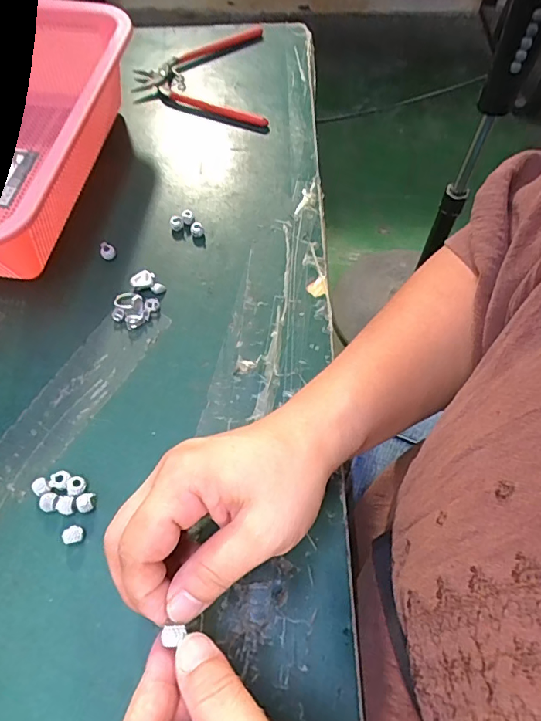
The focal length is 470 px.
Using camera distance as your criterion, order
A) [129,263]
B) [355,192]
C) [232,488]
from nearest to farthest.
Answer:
[232,488] < [129,263] < [355,192]

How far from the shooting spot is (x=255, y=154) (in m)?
0.416

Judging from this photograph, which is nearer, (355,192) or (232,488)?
(232,488)

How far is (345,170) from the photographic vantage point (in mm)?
1412

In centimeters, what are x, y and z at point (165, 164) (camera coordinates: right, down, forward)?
(-9.1, -17.1, 41.4)

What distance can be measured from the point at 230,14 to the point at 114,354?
5.859 feet

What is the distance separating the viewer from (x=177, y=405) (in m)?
0.308

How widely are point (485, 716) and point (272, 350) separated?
22.1 cm

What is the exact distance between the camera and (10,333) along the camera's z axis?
33.6cm

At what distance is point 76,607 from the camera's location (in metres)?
0.255

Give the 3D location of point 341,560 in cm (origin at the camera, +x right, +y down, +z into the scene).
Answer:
(3.9, 11.1, 26.2)

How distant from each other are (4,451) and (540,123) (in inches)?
70.66

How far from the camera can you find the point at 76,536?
0.265m

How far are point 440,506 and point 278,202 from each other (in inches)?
10.92

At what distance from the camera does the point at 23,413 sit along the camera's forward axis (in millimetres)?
308

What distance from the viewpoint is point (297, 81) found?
0.458m

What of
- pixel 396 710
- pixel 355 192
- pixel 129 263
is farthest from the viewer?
pixel 355 192

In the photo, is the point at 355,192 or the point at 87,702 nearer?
the point at 87,702

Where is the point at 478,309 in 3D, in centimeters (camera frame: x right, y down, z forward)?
(11.9, -2.9, 27.2)

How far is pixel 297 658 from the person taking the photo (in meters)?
0.241

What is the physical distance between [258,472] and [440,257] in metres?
0.193

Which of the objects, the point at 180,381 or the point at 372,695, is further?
the point at 180,381

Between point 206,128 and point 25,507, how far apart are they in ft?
1.139
